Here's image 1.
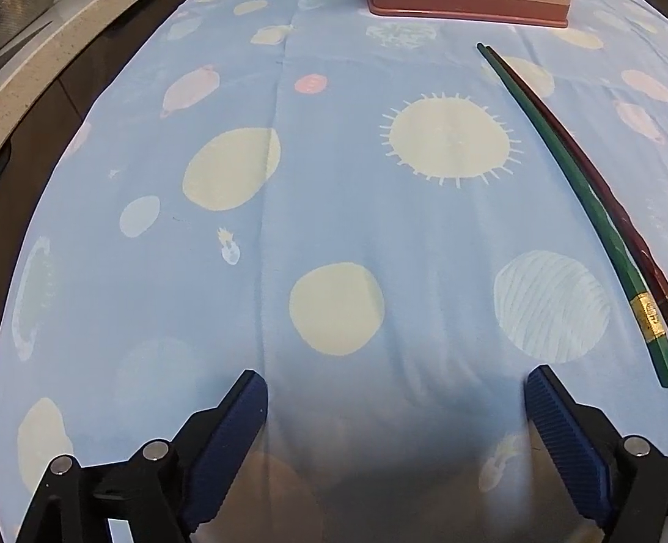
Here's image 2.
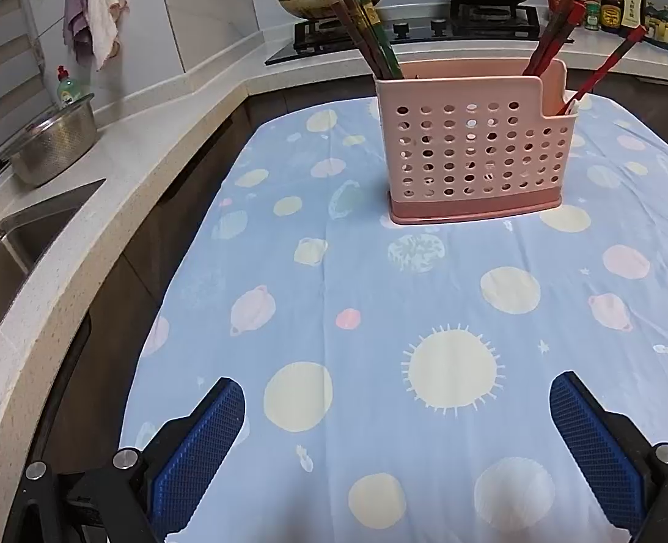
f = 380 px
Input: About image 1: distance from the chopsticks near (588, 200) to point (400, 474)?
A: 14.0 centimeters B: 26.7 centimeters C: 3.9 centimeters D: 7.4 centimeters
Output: A
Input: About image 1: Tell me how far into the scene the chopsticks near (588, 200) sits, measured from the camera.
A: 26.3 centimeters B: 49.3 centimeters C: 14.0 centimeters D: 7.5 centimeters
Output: C
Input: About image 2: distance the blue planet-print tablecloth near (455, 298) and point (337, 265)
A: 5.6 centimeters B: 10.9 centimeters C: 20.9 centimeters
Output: B
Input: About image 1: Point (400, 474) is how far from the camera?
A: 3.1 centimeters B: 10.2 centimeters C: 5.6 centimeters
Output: B
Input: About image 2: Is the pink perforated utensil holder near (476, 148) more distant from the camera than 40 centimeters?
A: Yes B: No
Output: B
